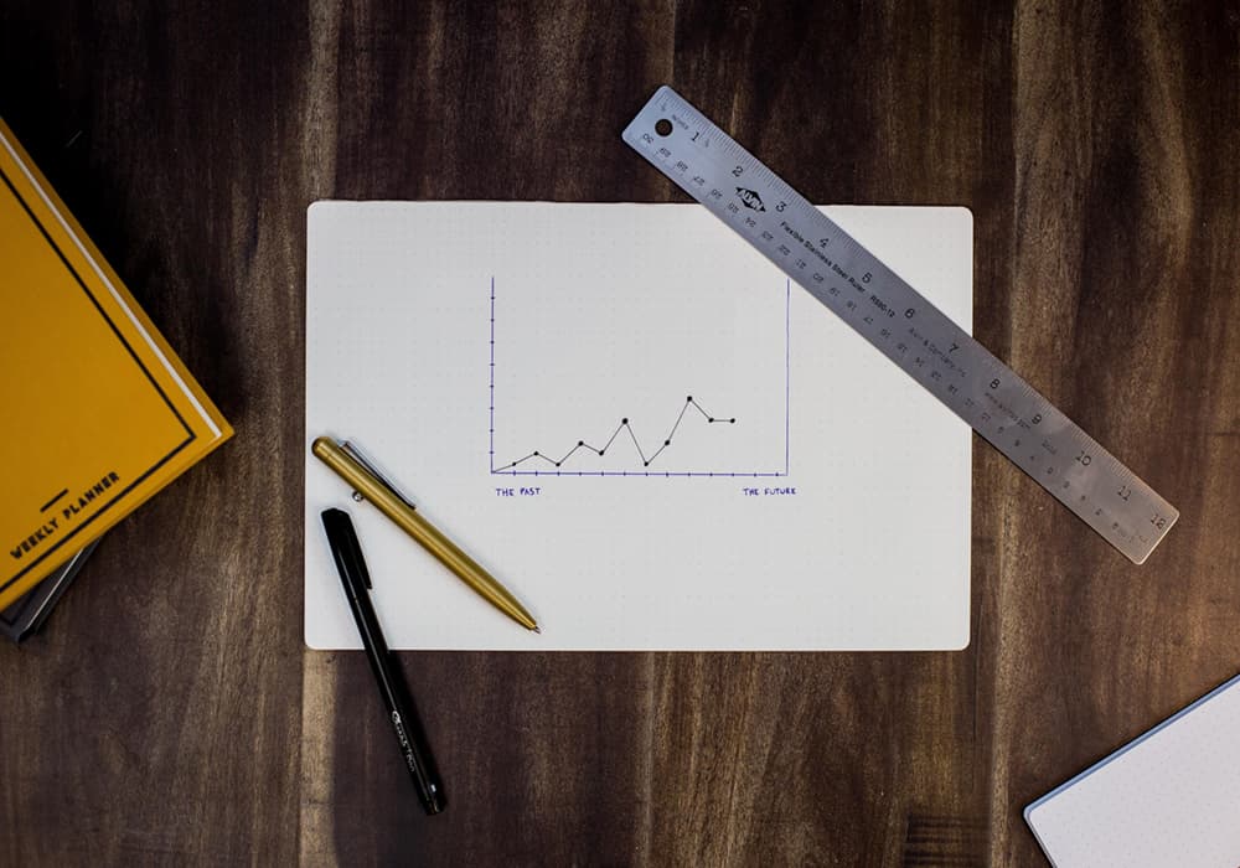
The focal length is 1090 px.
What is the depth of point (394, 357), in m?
0.496
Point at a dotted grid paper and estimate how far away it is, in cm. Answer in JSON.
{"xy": [633, 430], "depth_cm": 49.9}
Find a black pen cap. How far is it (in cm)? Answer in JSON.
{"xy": [346, 549], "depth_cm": 48.7}
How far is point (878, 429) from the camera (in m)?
0.502
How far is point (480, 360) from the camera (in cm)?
49.8
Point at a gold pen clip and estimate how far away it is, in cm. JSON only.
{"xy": [372, 473], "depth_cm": 49.3}
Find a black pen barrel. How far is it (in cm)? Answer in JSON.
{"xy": [385, 661], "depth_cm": 48.6}
